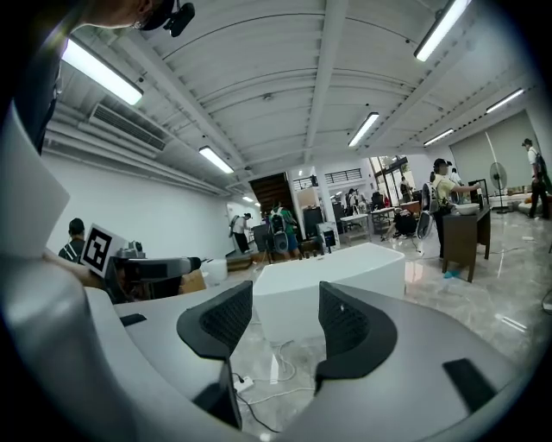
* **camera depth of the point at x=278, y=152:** 3.28 metres
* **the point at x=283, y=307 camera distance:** 0.99 metres
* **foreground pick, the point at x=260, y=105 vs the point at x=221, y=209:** the point at x=260, y=105
